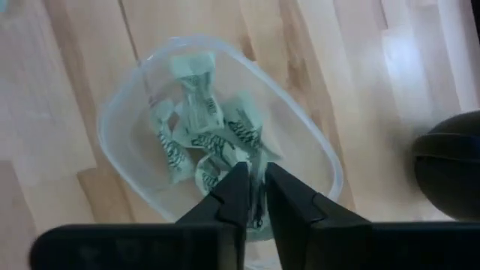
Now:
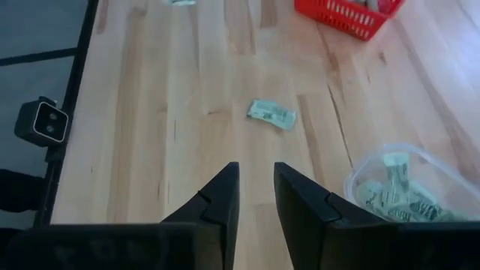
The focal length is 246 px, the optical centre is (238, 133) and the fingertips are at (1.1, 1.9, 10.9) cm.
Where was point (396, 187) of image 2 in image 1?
[197, 107]
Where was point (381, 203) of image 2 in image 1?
[185, 130]
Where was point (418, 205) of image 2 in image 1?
[236, 125]
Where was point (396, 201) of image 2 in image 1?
[203, 125]
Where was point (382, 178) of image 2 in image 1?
[178, 97]
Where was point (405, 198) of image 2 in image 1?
[214, 121]
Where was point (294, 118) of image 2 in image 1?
out of view
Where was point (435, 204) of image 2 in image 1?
[256, 129]
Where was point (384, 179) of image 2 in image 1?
[180, 98]
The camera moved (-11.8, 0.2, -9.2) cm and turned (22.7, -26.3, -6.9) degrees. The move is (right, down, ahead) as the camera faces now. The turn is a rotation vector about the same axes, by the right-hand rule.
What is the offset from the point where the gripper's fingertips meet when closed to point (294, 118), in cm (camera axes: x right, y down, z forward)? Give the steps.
In image 1: out of view, so can't triangulate
Depth by eye ≈ 30.8 cm
Right of the camera = (x − centre x) × depth / focal length = (294 − 238) × 30.8 / 246 = 7.0 cm
Down from the camera = (y − centre y) × depth / focal length = (118 − 133) × 30.8 / 246 = -1.9 cm
Offset = (right, down, depth) − fingertips = (7.0, -1.9, 30.8) − (1.1, 1.9, 10.9) = (5.9, -3.8, 19.9) cm
Between the fingers? no
